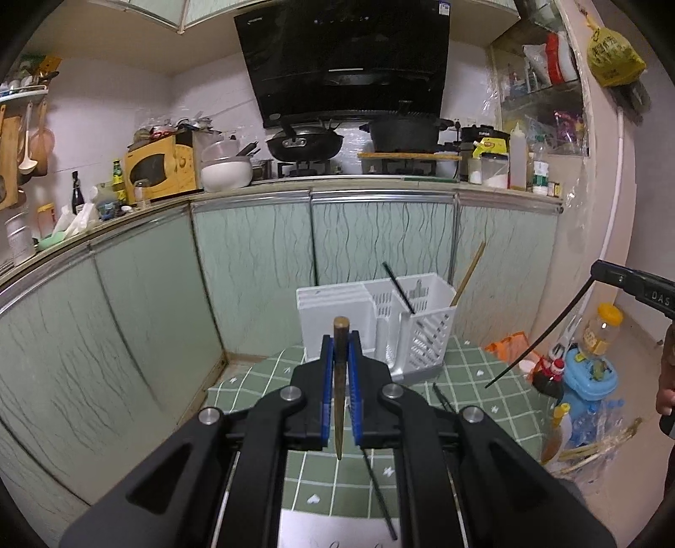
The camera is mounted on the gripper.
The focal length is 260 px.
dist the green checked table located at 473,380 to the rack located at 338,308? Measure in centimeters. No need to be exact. 31
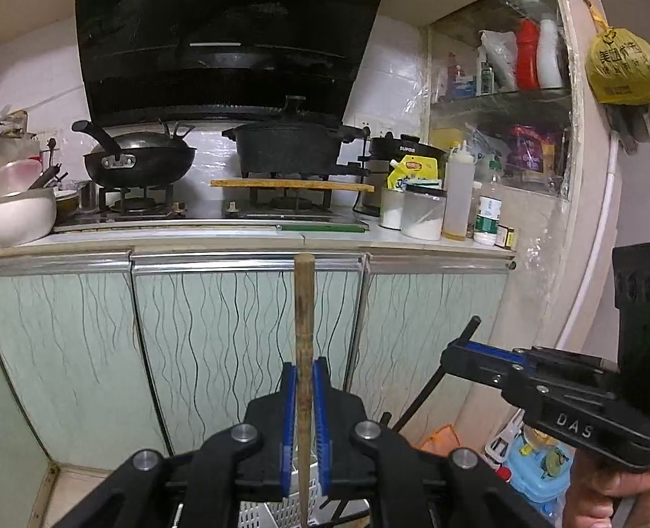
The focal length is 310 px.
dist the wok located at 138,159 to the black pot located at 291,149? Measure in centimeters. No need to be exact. 37
